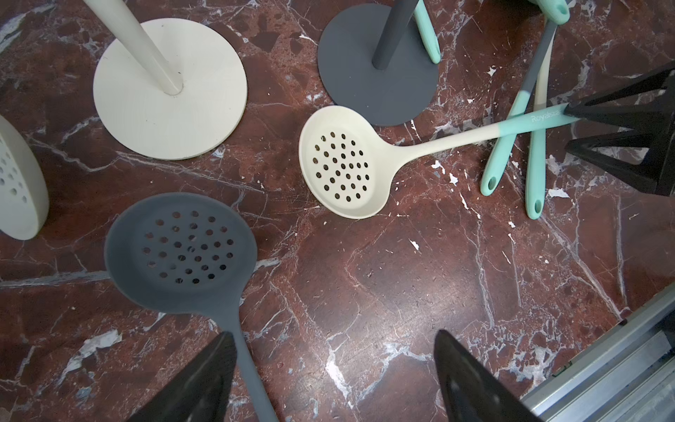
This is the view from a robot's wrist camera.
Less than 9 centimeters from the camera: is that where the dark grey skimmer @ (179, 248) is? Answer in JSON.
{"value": false}
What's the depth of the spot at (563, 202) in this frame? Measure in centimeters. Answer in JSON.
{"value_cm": 28.0}
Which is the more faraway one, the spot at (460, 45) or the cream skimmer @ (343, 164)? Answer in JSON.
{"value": "spot at (460, 45)"}
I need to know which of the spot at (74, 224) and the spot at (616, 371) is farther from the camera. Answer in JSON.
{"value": "spot at (616, 371)"}
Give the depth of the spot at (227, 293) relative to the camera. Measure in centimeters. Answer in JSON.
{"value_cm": 21.3}
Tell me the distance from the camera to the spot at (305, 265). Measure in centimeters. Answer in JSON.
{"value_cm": 23.3}
